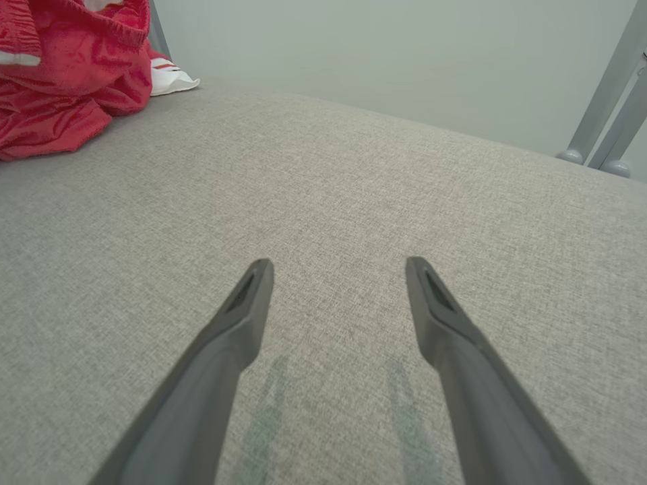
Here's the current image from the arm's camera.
Query: Measure the straight-line distance from the surface at (499, 216) to the surface at (537, 29).
A. 838 mm B. 431 mm
Result: B. 431 mm
Query: The surface at (555, 401) closer than 93 mm to the lens?
A. Yes B. No
Result: B. No
Query: Camera distance of the surface at (537, 29)?
A. 460 mm B. 897 mm
Result: A. 460 mm
Query: Which of these is closer to the viewer: the surface at (331, 316) or the surface at (58, 118)?
A. the surface at (58, 118) B. the surface at (331, 316)
Result: B. the surface at (331, 316)
Query: For this image, determine the depth of the surface at (499, 216).
A. 399 mm B. 206 mm
Result: B. 206 mm
Query: The surface at (287, 332) is how far from the camera?
A. 153 mm B. 328 mm
Result: A. 153 mm
Query: If I'm looking through this camera, how far away is the surface at (73, 141)?
A. 51 mm B. 283 mm C. 160 mm D. 90 mm
Result: B. 283 mm
Query: How far are the surface at (287, 332) and the surface at (73, 141) from each other?
A. 56 mm B. 269 mm C. 123 mm D. 589 mm
Result: B. 269 mm
